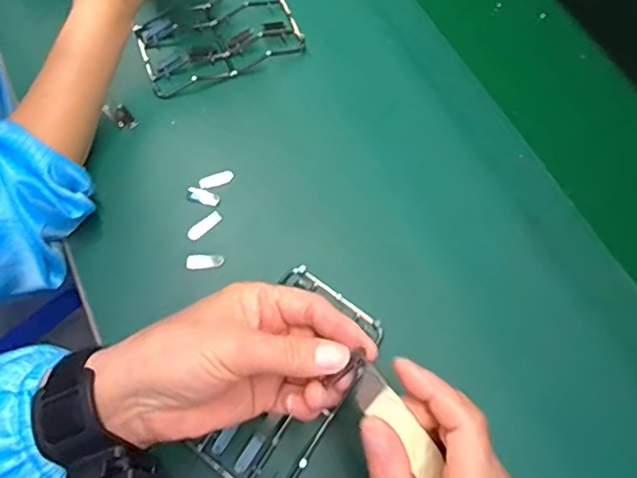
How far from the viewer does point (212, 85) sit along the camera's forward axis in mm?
505

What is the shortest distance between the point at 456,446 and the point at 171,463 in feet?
0.724

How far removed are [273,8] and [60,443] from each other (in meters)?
0.416

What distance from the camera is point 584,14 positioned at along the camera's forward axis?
1.251 m

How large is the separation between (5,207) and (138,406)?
202 millimetres

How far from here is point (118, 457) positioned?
29.5 centimetres

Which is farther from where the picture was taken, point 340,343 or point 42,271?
point 42,271

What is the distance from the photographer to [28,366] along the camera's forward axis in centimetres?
31.6

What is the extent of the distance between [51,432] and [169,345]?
6.8 cm

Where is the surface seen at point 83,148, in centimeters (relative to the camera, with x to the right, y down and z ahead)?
(-19.4, -7.6, 45.5)

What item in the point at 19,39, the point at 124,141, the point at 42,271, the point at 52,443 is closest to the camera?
the point at 52,443

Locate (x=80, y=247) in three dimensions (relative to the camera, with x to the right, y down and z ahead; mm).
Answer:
(-196, 4, 465)

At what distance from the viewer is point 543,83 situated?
0.577 meters

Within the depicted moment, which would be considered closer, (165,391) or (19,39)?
(165,391)

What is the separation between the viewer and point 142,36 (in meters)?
0.516

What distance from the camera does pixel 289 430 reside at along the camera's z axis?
1.380ft

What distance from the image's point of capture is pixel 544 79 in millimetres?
576

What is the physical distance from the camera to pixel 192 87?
1.641 ft

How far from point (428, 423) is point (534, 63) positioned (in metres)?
0.415

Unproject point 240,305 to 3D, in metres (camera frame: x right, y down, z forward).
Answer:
(-0.044, 0.034, 0.321)

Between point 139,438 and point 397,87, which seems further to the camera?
point 397,87

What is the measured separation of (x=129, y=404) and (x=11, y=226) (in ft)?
0.632

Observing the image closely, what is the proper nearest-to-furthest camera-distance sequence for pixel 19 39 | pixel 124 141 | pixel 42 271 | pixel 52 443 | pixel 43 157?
pixel 52 443
pixel 43 157
pixel 42 271
pixel 124 141
pixel 19 39
